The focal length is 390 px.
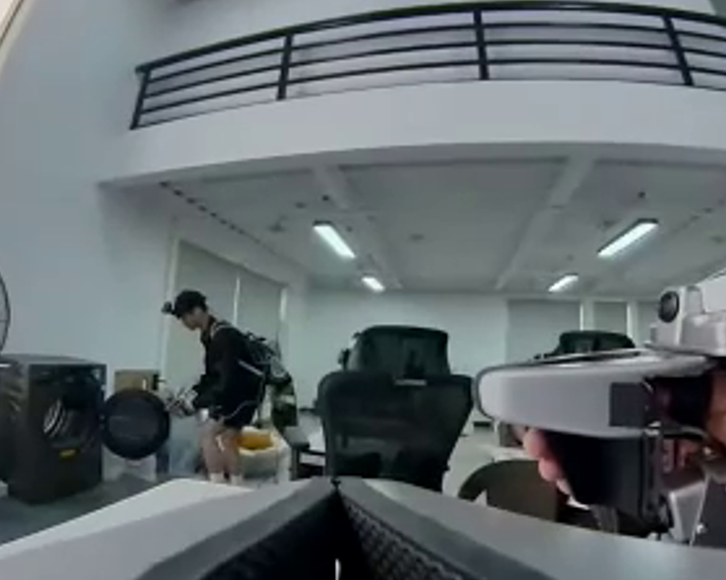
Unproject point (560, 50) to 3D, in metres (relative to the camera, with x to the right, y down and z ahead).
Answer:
(1.497, -1.775, 2.522)

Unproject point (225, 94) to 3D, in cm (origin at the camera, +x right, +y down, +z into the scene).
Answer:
(-119.0, -172.5, 310.3)

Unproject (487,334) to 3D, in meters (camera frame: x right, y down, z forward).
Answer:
(2.014, 0.710, 6.193)

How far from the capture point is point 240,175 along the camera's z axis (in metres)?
3.56

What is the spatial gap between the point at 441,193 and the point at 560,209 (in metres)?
1.19

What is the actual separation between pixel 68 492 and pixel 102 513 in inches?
87.18

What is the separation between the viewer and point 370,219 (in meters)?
4.56

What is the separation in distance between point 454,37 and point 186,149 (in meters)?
2.32

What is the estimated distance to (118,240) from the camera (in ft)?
10.91

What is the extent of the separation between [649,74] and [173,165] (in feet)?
12.36

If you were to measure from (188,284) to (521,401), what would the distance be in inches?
195.66

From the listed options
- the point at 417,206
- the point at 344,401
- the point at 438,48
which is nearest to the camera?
the point at 344,401

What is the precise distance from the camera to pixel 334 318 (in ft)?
22.20

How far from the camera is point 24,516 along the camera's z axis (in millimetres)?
1567

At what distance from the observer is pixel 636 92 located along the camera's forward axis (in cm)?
213.2

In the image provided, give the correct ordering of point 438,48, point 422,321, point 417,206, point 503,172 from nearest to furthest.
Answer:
point 438,48 → point 503,172 → point 417,206 → point 422,321

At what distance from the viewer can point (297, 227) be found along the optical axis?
497.5 centimetres

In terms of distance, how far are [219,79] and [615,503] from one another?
151.23 inches

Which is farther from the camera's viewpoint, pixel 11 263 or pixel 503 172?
pixel 503 172

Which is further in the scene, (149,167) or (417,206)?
(417,206)

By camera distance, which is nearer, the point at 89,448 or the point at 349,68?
the point at 89,448

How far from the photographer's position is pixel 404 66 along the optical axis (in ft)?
9.07

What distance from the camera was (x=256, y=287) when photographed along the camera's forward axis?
6304mm
